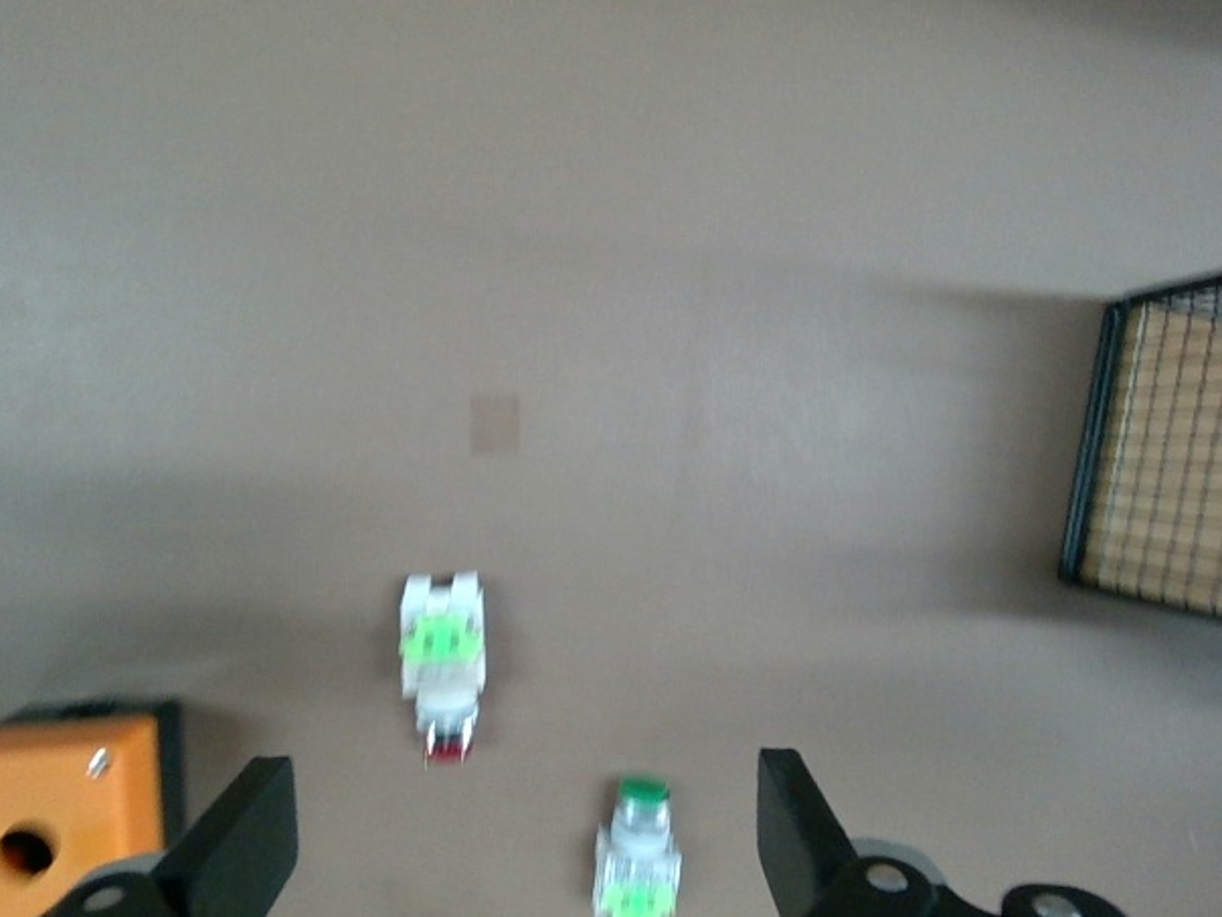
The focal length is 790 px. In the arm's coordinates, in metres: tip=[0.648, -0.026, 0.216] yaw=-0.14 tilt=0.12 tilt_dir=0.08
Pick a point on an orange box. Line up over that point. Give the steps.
Orange box: at (33, 800)
Going straight down, the gripper lands at: (506, 576)
Gap right in the picture ≈ -0.184 m
Gap up in the picture ≈ -0.067 m
Picture right, in the arm's axes = (cos(yaw), sin(yaw)) = (cos(-0.14), sin(-0.14)) = (0.990, -0.140)
Picture up, in the arm's axes = (-sin(yaw), cos(yaw)) = (0.140, 0.990)
Move = gap right × picture right + gap up × picture up = -0.184 × (0.990, -0.140) + (-0.067) × (0.140, 0.990) = (-0.192, -0.041) m
New position = tip + move = (0.648, -0.026) + (-0.192, -0.041) = (0.456, -0.067) m
Length of the move = √((-0.192)² + (-0.041)²) = 0.196 m
Lined up before the move (within 0.02 m)? 0.196 ≥ 0.02, so no
